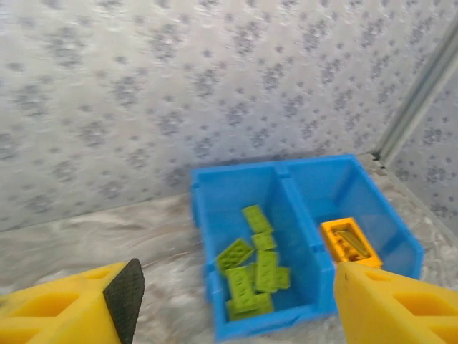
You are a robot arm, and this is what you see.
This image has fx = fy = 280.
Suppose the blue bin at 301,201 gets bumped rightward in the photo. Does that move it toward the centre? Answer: No
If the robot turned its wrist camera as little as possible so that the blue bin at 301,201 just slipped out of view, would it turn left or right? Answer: Left
